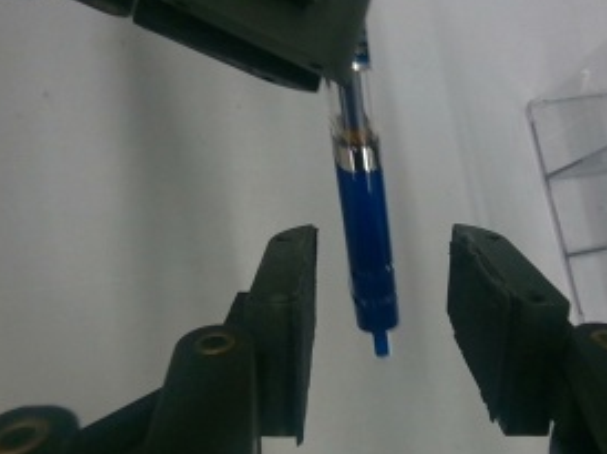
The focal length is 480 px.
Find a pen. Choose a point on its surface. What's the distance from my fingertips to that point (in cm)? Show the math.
Where the fingertips would meet: at (378, 264), depth ≈ 11.2 cm
Pen: at (355, 140), depth ≈ 11.0 cm
Ahead = object depth - fingertip depth = 11.0 - 11.2 = -0.2 cm
Right of the fingertips ≈ -0.5 cm
Down from the fingertips ≈ -2.8 cm
Straight-line distance = √(ahead² + right² + down²) = √((-0.2)² + (-0.5)² + (-2.8)²) = 2.9 cm
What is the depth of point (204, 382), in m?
0.06
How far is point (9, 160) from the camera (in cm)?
20.7
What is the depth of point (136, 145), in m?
0.22
